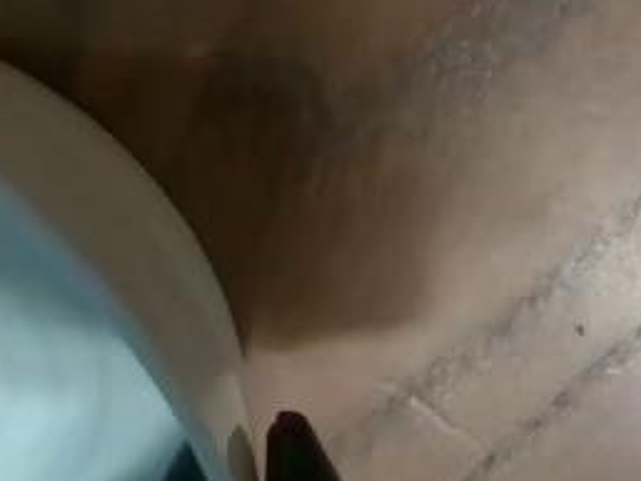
Give the depth of the point at (522, 372) relative to the camera.
A) 21 millimetres
B) 36 millimetres
C) 108 millimetres
D) 62 millimetres
Answer:
C
Camera-to-point at (569, 220) range?
A) 268 millimetres
B) 163 millimetres
C) 99 millimetres
Answer:
C
What's the camera's distance to the point at (432, 375)?
A) 56 millimetres
B) 109 millimetres
C) 29 millimetres
Answer:
B
The point at (417, 252) — depth?
A) 101 millimetres
B) 51 millimetres
Answer:
A
